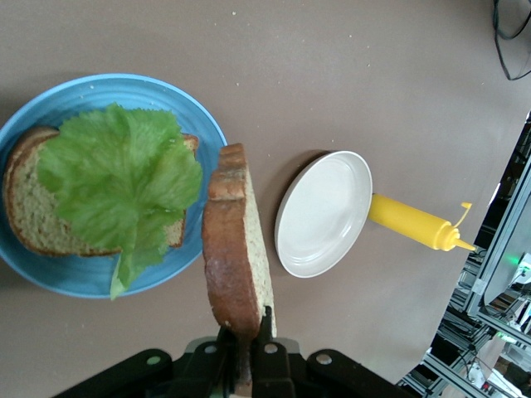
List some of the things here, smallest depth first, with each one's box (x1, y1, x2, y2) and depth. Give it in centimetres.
1. green lettuce leaf: [37, 104, 202, 299], 26.4 cm
2. blue plate: [0, 74, 227, 298], 28.6 cm
3. yellow squeeze bottle: [368, 194, 476, 251], 47.6 cm
4. white plate: [275, 151, 373, 278], 50.5 cm

